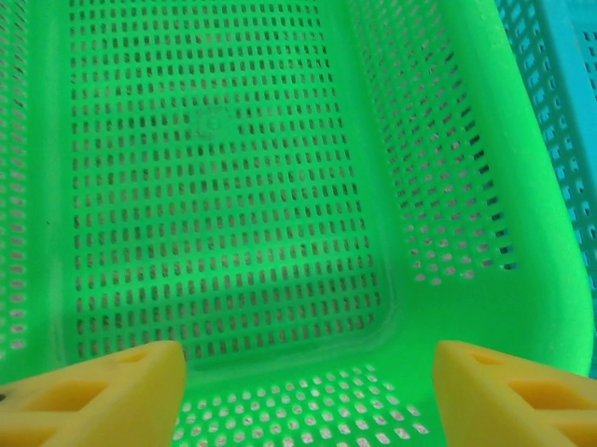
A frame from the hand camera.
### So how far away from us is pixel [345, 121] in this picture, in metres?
0.243 metres

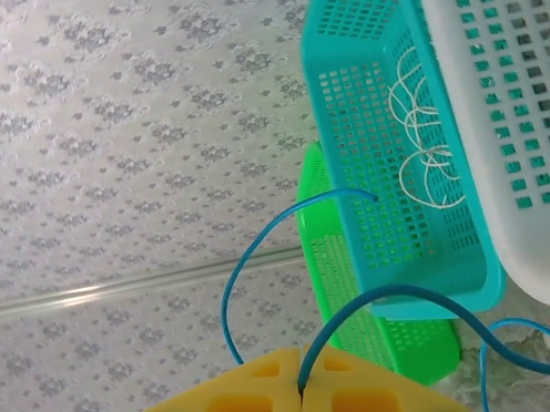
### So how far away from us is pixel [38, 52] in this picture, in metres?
0.509 metres

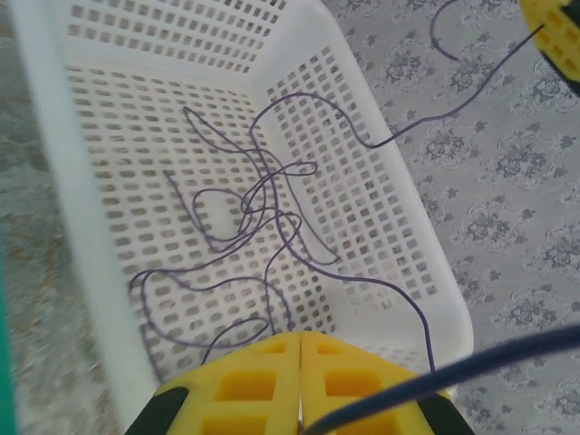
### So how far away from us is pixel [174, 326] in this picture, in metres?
0.229 metres

